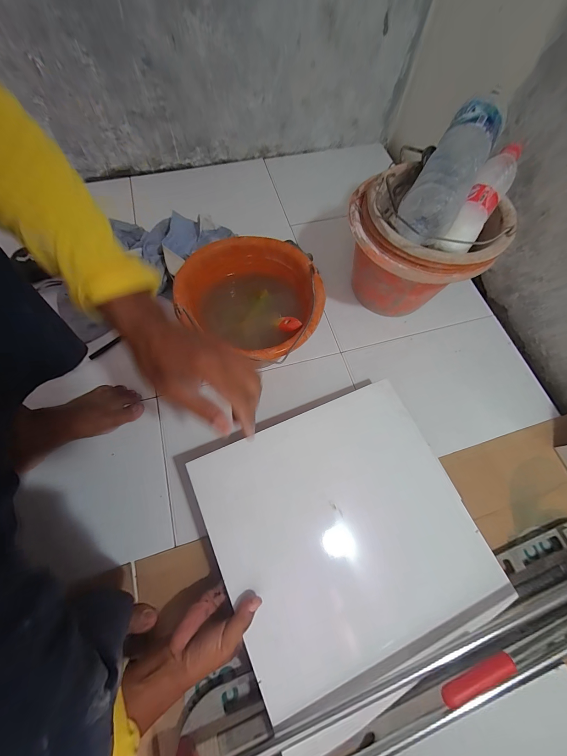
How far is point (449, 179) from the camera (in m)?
0.423
